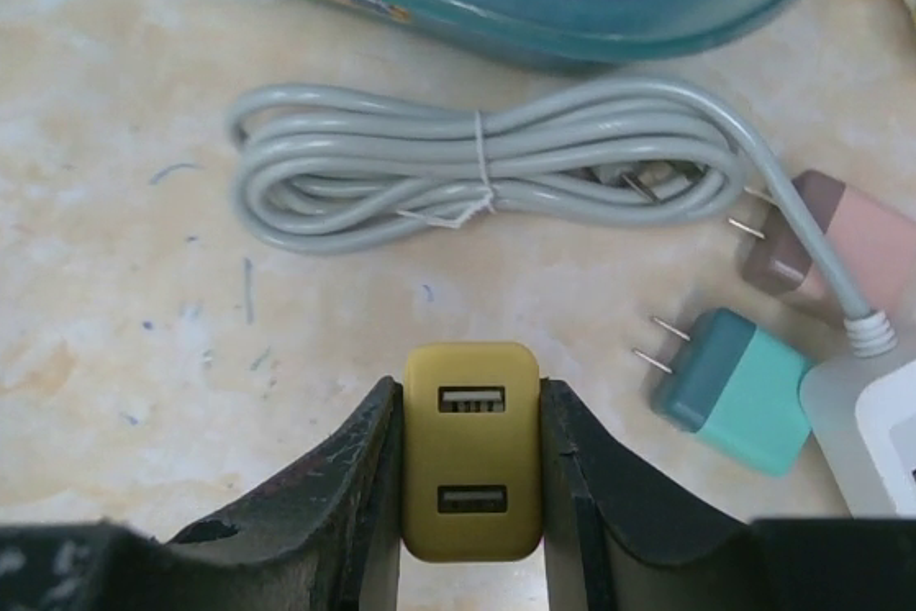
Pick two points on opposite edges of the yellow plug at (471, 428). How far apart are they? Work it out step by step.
Real size ~ 3.9 cm
Endpoints: (471, 343), (471, 561)
Apparent size = 561 - 343 = 218 px
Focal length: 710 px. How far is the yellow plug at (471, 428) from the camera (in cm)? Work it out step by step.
Depth = focal length * real size / apparent size = 710 * 3.9 / 218 = 12.7 cm
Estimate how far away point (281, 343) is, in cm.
25.7
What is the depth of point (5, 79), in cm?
27.2
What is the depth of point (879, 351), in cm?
21.2
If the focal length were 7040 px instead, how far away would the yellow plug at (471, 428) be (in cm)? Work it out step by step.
Depth = focal length * real size / apparent size = 7040 * 3.9 / 218 = 125.9 cm
